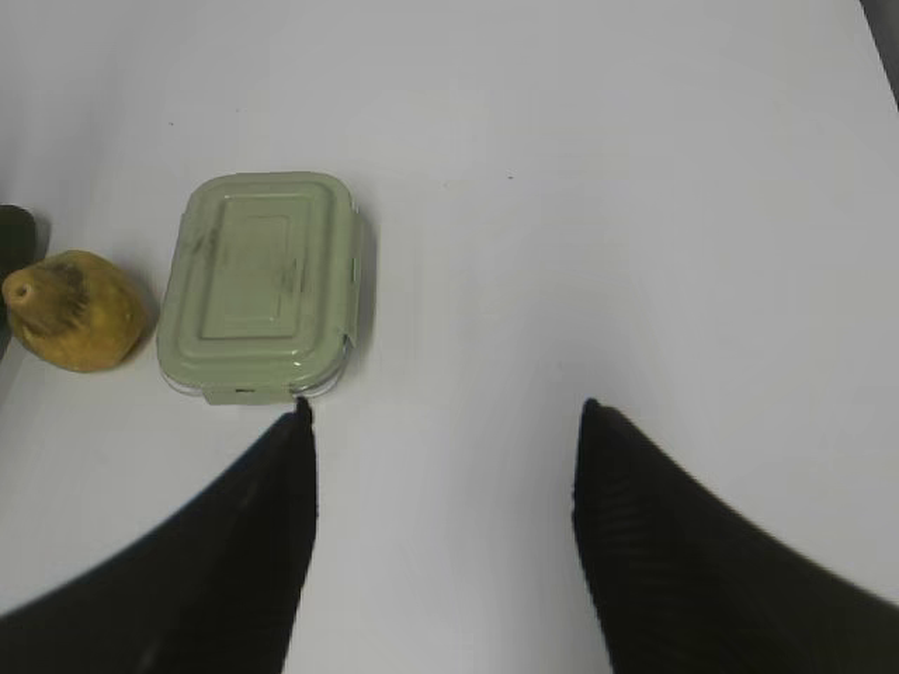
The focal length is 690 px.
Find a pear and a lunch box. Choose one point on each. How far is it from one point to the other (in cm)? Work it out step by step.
Pear: pixel (75, 309), depth ≈ 37.8 cm
Lunch box: pixel (264, 287), depth ≈ 38.4 cm
Difference across the image ≈ 10.2 cm
Depth difference = 38.4 - 37.8 = 0.6 cm
Distance = √(difference across the image² + depth difference²) = √(10.2² + 0.6²) = 10.2 cm
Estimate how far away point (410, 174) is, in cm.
49.3
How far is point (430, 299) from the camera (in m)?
0.44
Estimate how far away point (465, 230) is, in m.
0.47
